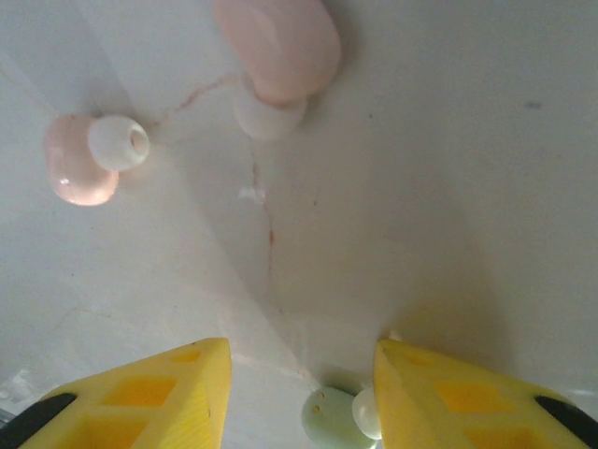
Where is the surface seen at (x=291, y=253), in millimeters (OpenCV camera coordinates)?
(-1, 6, 84)

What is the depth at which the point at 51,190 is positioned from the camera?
0.107 m

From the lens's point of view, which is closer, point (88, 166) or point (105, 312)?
point (88, 166)

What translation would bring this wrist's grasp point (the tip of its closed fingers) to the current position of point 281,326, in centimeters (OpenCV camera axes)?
(-0.6, -0.6, 0.5)

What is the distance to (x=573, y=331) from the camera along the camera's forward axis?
6.8 cm

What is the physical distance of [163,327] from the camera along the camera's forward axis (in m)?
0.123

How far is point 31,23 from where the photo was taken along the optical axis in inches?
3.12

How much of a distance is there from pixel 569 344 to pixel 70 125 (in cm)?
11.1

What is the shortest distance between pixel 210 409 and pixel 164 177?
0.173ft

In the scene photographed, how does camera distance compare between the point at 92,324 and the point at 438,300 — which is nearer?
the point at 438,300

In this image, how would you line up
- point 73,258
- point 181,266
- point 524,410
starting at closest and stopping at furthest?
point 524,410 < point 181,266 < point 73,258

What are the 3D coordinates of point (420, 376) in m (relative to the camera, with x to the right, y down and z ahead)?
(0.024, 0.029, 0.070)

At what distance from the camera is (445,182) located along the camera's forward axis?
0.063 metres

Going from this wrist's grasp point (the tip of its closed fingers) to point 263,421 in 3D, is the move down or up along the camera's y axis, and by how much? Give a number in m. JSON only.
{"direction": "down", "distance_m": 0.036}

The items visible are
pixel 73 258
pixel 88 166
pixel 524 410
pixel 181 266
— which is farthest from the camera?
pixel 73 258

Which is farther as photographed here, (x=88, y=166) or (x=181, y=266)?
(x=181, y=266)

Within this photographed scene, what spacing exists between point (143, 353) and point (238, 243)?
7.9 centimetres

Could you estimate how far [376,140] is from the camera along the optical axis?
0.064 metres

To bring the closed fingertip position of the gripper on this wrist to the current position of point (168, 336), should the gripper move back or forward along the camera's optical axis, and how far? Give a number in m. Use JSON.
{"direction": "forward", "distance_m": 0.030}

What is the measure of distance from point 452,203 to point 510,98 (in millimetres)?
19

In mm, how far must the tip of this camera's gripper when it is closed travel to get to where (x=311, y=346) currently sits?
5

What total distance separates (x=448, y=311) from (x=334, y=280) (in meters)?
0.025

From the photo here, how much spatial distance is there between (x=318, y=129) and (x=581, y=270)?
0.168ft

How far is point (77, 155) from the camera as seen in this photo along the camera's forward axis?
0.259ft

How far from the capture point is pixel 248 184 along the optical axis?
0.259 feet

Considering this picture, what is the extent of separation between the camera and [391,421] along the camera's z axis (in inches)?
3.05

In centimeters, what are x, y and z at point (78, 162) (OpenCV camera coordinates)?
(-4.8, -1.4, 8.0)
